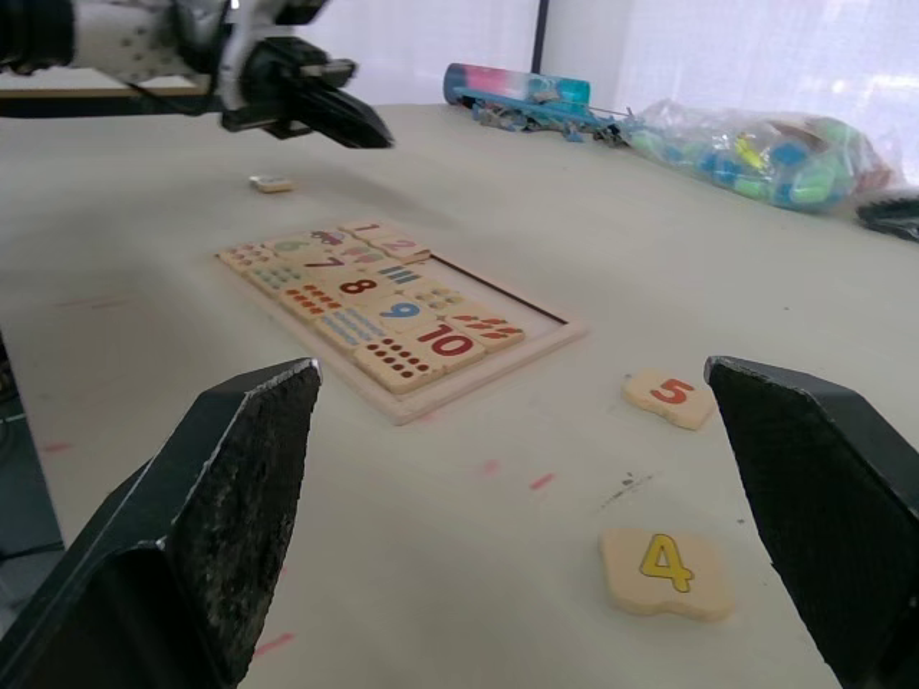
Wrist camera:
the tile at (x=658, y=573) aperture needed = 0.036 meters
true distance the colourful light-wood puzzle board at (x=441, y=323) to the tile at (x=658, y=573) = 0.157 meters
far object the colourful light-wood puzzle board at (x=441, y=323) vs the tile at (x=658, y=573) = the colourful light-wood puzzle board
